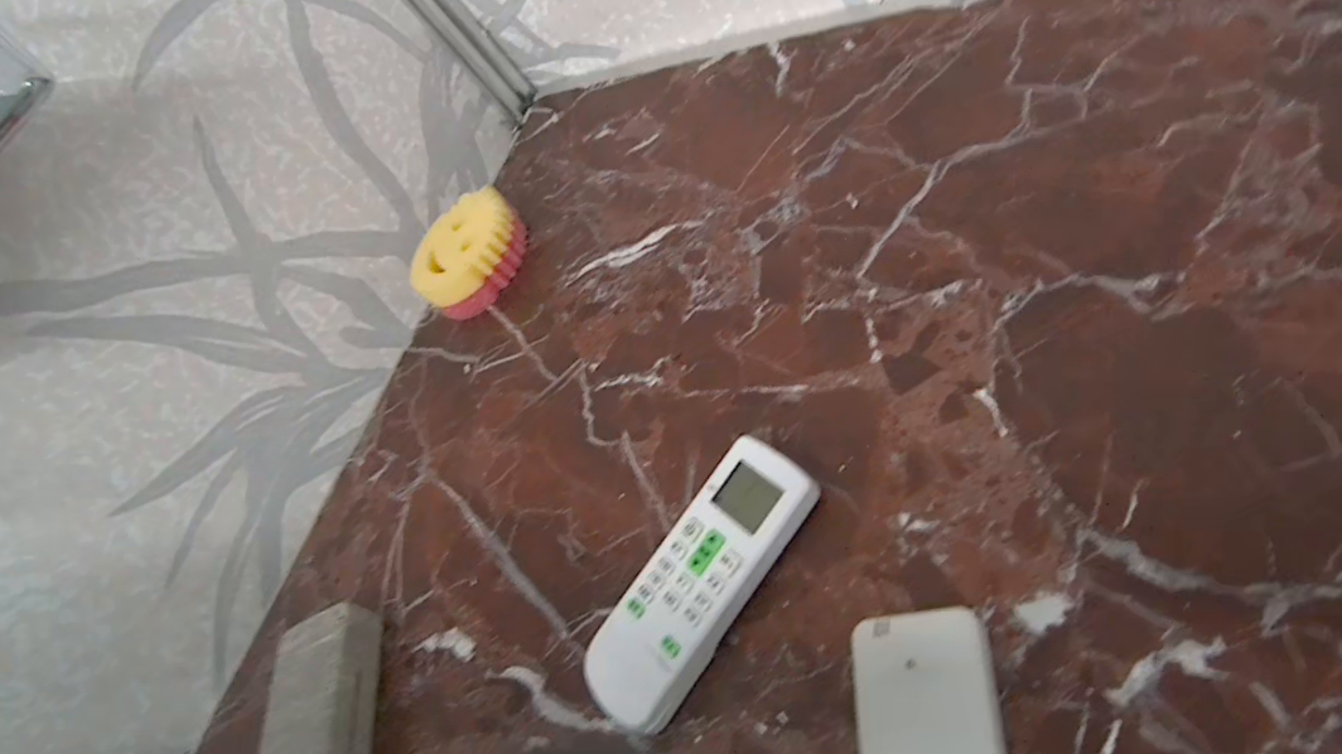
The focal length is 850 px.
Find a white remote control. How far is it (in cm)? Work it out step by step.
Location: (700, 586)
Edge pixels: (607, 715), (785, 455)
Apparent size = √((785 - 607)² + (715 - 455)²) = 315 px
Real size ≈ 15.0 cm
Depth = focal length · real size / apparent size = 850 · 15.0 / 315 = 40.5 cm
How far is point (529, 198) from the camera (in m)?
0.765
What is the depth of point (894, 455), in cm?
42.4
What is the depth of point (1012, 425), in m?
0.395
